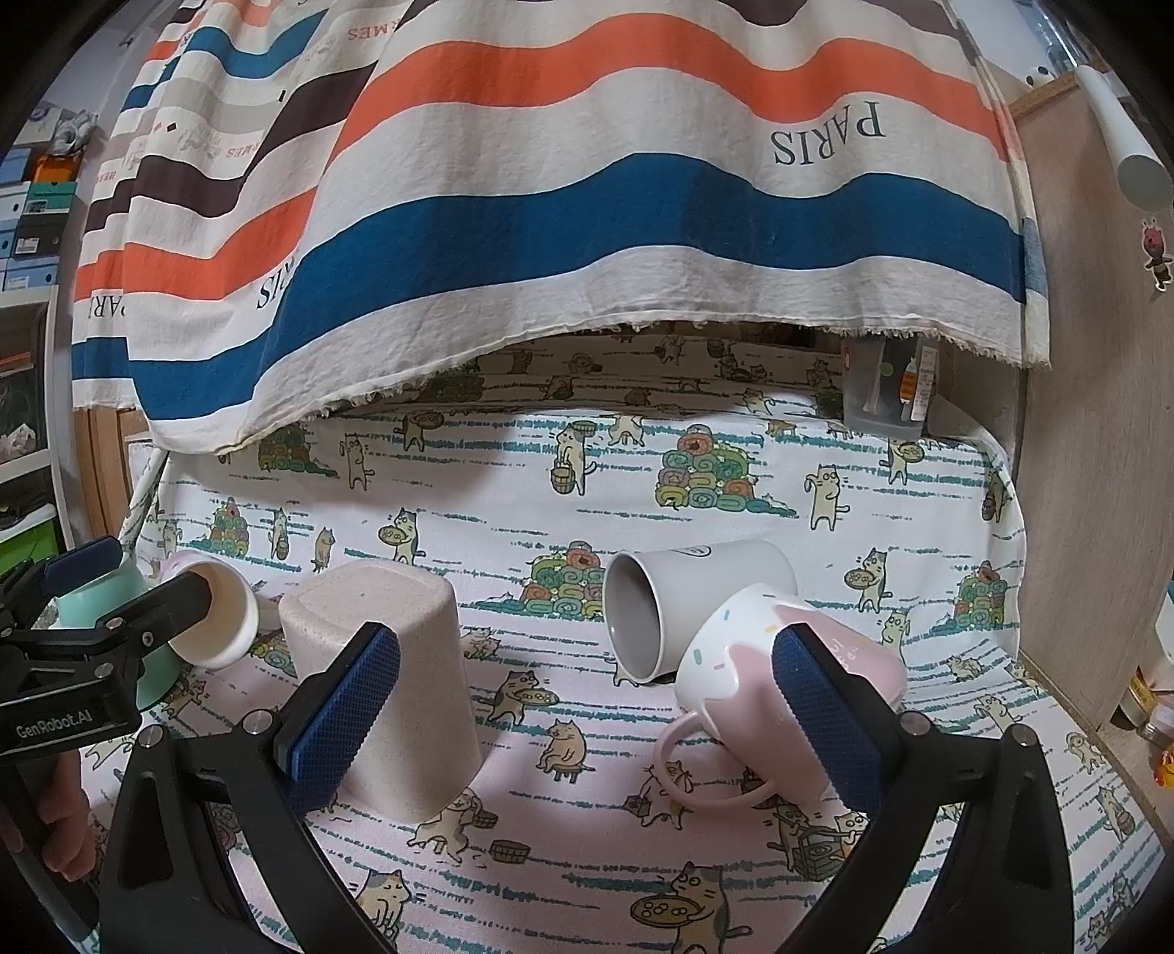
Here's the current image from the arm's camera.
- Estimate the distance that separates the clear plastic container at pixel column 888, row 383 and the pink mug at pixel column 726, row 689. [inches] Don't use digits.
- ten inches
